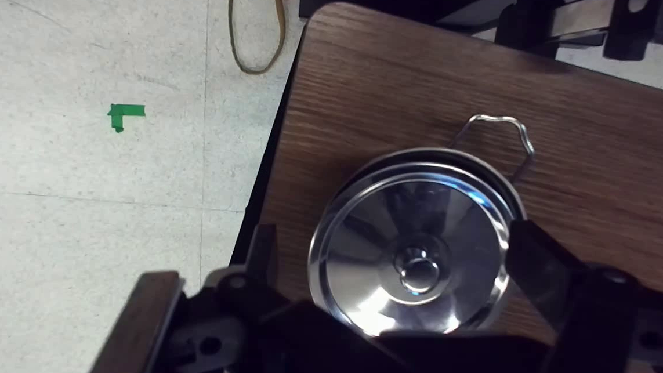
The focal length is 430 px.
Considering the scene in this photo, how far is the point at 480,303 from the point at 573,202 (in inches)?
3.19

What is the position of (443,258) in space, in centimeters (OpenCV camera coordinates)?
(4.6, 3.0, 17.7)

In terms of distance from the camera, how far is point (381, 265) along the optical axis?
0.582 feet

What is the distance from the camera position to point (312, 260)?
17.8cm

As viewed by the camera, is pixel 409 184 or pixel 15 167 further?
pixel 15 167

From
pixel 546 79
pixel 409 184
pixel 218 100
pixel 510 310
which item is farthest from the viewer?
pixel 218 100

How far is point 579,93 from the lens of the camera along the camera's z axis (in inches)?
8.20

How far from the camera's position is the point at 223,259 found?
1.01 metres

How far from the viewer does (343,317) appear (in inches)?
7.21

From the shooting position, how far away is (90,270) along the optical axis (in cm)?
100.3

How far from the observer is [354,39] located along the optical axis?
20.1 cm

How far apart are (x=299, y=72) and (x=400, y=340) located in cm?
14.4

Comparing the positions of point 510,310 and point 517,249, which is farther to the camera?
point 510,310

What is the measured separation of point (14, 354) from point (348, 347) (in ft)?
4.30

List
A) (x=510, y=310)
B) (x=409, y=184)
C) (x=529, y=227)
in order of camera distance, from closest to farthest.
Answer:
(x=529, y=227) < (x=409, y=184) < (x=510, y=310)

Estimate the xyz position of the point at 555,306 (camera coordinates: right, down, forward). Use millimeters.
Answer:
(69, 37, 132)

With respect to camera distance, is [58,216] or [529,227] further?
[58,216]

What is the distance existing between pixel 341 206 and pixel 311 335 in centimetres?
9.0

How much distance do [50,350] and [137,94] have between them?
68.5 cm

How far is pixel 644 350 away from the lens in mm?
116

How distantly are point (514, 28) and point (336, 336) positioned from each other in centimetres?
22.5

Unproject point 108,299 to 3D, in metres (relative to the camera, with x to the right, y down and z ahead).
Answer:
(-0.542, 0.275, 1.020)

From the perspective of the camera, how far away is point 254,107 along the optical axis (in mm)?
928
